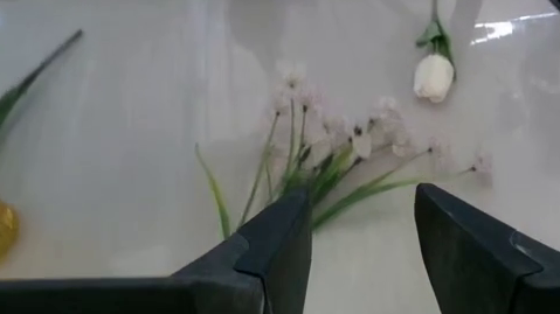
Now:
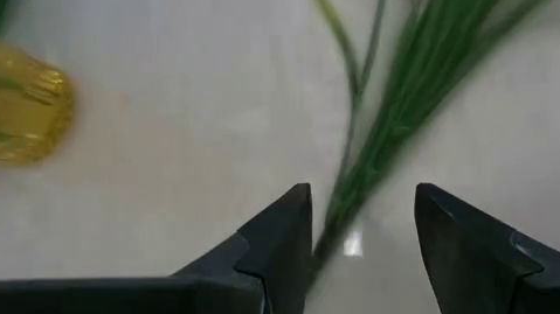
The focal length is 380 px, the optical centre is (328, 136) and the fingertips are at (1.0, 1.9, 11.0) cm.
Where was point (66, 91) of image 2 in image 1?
[15, 222]
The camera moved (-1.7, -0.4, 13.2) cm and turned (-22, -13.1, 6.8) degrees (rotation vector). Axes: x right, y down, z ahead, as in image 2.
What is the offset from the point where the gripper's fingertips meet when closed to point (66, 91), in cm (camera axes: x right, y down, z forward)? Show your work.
Same point in image 1: (15, 222)
Lens distortion: small
With the camera's turn undone = (15, 222) rotated by (22, 13.1, -6.8) degrees = (147, 99)
Parallax in x = 147 - 66 = 81 px
Pixels from centre = 147 - 328 = -181 px
Depth = (focal length * move right - pixels from centre * move ahead) / parallax = (380 * (-1.7) - (-181) * 13.2) / 81 = (-646 - (-2389.2)) / 81 = 1743.2 / 81 = 21.5 cm
Right of the camera: about -15.1 cm
Down from the camera: about -2.6 cm
From the fingertips = (right, down, depth) - fingertips = (-15.1, -2.6, 21.5) - (1.0, 1.9, 11.0) = (-16.1, -4.5, 10.5) cm
Is that point where the fingertips would close? no
